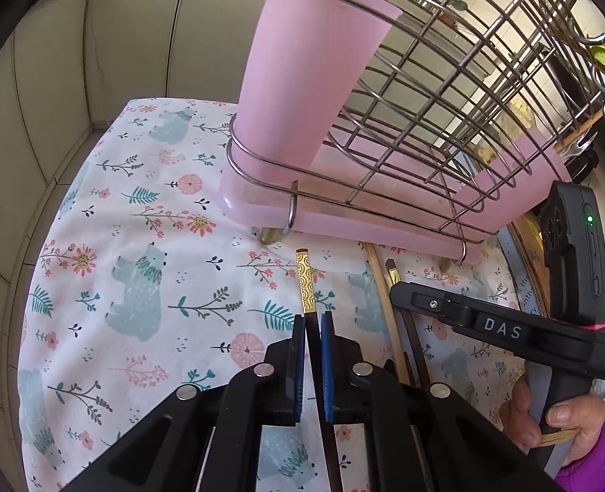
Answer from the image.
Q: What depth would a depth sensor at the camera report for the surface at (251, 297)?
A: 15.5 cm
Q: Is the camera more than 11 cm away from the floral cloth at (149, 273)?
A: Yes
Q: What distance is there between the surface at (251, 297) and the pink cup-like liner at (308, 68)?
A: 13.2 cm
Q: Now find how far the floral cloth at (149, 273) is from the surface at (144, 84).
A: 91.3 cm
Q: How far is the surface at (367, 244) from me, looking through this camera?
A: 20.6 cm
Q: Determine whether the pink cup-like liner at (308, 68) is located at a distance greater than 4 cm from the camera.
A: Yes
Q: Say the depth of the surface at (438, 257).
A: 24.3 cm
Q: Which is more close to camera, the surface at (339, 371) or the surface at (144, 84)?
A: The surface at (339, 371)
